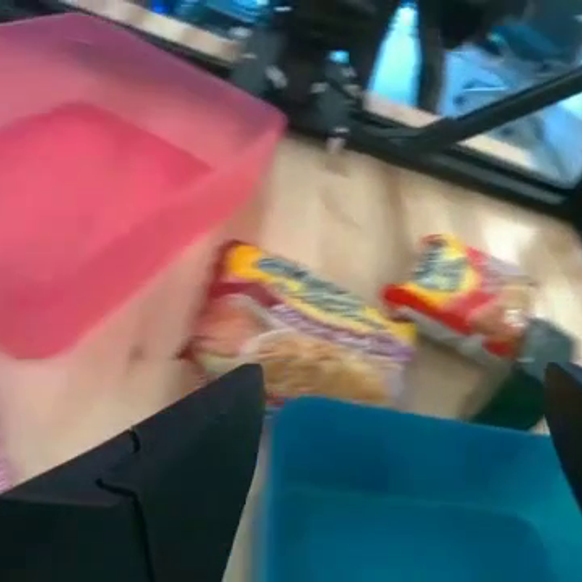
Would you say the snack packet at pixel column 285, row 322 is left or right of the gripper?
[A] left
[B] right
[A] left
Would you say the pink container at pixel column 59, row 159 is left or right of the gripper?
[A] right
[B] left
[B] left
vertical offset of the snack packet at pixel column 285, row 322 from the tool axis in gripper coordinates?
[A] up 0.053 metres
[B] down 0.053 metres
[B] down 0.053 metres
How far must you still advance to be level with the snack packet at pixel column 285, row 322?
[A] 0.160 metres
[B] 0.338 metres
[A] 0.160 metres
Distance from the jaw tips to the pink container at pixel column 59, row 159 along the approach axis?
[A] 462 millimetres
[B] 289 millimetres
[B] 289 millimetres
